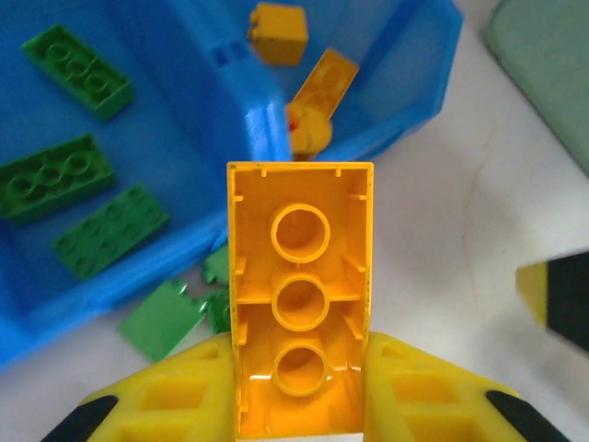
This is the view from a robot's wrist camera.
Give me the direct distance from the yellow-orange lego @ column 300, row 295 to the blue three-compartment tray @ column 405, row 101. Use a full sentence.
The blue three-compartment tray @ column 405, row 101 lies at a distance from the yellow-orange lego @ column 300, row 295 of about 0.242 m.
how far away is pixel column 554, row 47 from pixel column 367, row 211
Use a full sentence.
The vector from pixel column 367, row 211 to pixel column 554, row 47 has a length of 0.387 m.
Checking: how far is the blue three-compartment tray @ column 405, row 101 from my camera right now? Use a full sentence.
The camera is separated from the blue three-compartment tray @ column 405, row 101 by 0.282 m.
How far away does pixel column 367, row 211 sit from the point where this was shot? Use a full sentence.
The camera is separated from pixel column 367, row 211 by 0.078 m.
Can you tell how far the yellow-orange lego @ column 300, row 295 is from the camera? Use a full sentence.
The range from the camera to the yellow-orange lego @ column 300, row 295 is 0.083 m.
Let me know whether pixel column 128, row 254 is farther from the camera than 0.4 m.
No
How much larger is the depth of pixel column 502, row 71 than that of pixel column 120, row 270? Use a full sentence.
Along the optical axis, pixel column 502, row 71 lies beyond pixel column 120, row 270 by 0.205 m.
